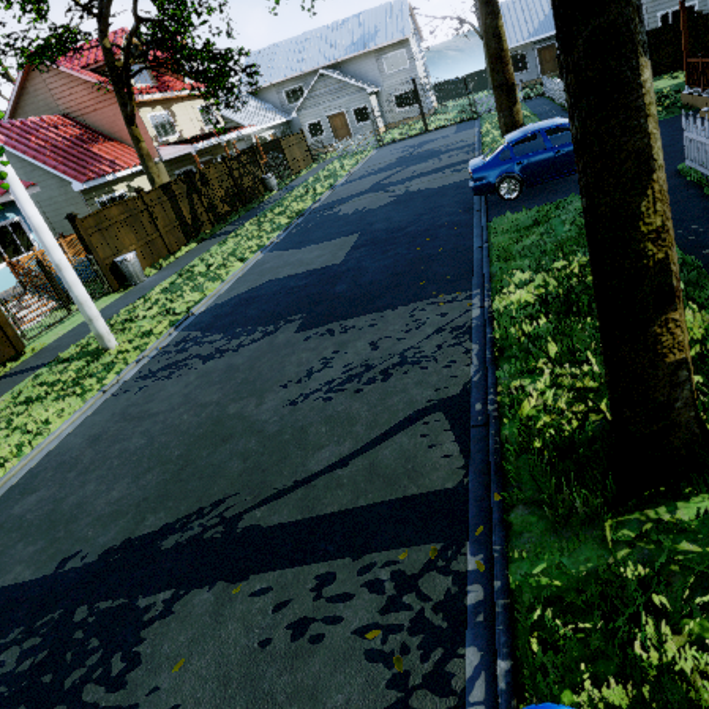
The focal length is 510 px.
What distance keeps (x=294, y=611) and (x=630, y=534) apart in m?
2.62

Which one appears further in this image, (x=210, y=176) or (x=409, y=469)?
(x=210, y=176)

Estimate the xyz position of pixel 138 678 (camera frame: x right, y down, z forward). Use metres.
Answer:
(-1.59, 2.39, 4.32)

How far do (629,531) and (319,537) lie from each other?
2590 millimetres

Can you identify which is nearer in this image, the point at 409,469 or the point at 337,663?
the point at 337,663

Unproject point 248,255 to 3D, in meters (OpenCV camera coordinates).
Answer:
(-3.24, -3.20, 15.98)

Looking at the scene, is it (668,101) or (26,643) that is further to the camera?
(668,101)

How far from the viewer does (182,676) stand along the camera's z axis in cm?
418

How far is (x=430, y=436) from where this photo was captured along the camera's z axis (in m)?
5.46

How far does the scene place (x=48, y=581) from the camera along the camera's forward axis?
5.71 metres

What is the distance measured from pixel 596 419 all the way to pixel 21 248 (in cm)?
2092

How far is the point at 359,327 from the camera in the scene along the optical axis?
333 inches

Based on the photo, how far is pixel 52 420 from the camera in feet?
30.9

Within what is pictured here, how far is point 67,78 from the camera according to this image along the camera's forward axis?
24.8 meters

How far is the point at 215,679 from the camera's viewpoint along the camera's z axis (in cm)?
405

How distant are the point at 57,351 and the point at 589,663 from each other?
1295cm

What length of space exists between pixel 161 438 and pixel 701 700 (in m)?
6.58

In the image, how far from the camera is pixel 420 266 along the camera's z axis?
1005 centimetres

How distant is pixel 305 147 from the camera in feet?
110

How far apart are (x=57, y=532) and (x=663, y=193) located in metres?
7.01

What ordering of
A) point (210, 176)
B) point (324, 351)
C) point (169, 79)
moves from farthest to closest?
point (169, 79) > point (210, 176) > point (324, 351)

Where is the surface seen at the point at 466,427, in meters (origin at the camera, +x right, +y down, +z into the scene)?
(1.22, 0.74, 5.40)

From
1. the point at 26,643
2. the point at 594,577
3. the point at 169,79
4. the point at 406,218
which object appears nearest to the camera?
the point at 594,577
